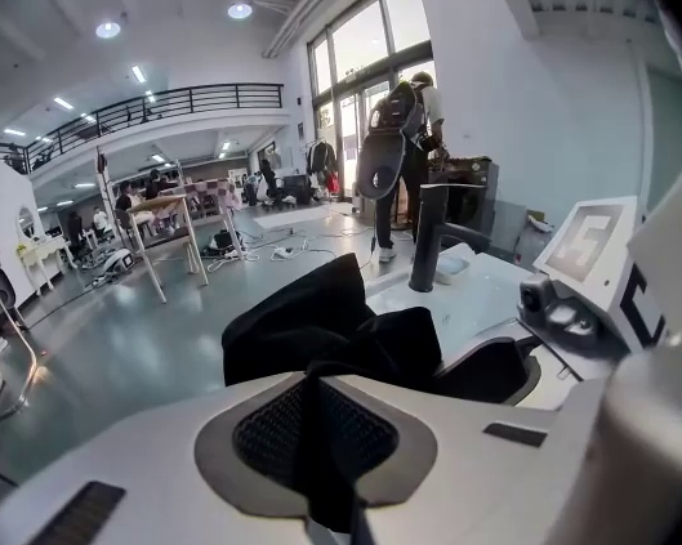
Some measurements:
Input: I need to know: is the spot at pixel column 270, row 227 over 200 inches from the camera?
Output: no
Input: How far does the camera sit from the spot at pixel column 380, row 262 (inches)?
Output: 65.3 inches.
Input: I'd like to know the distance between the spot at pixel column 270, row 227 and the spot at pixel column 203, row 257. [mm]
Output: About 1120 millimeters apart.
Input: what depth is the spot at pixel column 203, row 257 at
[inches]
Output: Close to 67.3 inches.
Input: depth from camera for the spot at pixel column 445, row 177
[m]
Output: Roughly 1.678 meters.
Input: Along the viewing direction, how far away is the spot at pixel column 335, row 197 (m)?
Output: Around 4.422 meters.
